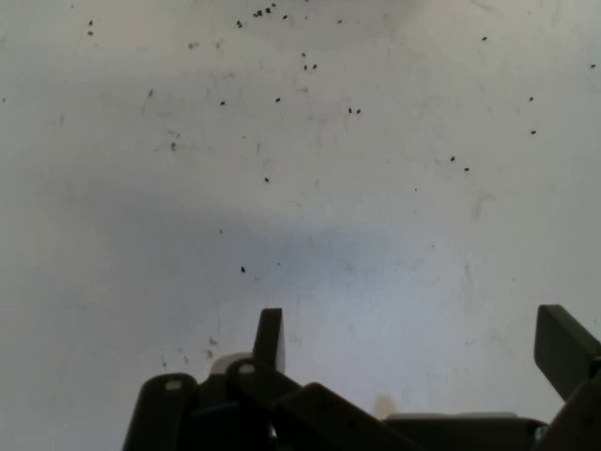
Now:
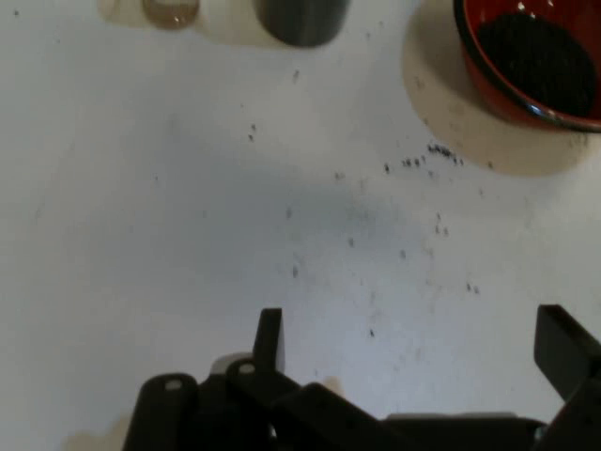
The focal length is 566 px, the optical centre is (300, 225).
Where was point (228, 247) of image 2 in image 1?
[98, 142]
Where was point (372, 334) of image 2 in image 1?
[268, 181]
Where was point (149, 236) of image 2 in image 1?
[12, 154]
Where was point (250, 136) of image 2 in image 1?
[89, 30]
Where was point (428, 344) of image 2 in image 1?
[325, 174]
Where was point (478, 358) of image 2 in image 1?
[377, 173]
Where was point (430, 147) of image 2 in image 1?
out of view
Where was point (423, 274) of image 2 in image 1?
[304, 112]
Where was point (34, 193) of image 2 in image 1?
out of view
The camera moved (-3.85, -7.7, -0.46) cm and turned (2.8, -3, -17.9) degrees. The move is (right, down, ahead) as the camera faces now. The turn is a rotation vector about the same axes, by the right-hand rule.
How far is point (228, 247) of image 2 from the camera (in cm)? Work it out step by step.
In image 1: (98, 142)
Lens distortion: small
Without the rotation = (98, 142) rotated by (-2.8, 3, 17.9) degrees = (162, 119)
Disparity in y = 119 - 247 = -128 px
Pixels from centre = 119 - 225 = -106 px
Depth = (focal length * move down - pixels from centre * move ahead) / disparity = (566 * (-7.7) - (-106) * (-0.46)) / (-128) = (-4358.2 - 48.76) / (-128) = -4406.96 / (-128) = 34.4 cm
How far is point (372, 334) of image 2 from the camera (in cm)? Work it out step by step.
In image 1: (268, 181)
Lens distortion: small
Without the rotation = (268, 181) rotated by (-2.8, 3, 17.9) degrees = (308, 205)
Disparity in y = 205 - 334 = -129 px
Pixels from centre = 205 - 225 = -20 px
Depth = (focal length * move down - pixels from centre * move ahead) / disparity = (566 * (-7.7) - (-20) * (-0.46)) / (-129) = (-4358.2 - 9.2) / (-129) = -4367.4 / (-129) = 33.9 cm
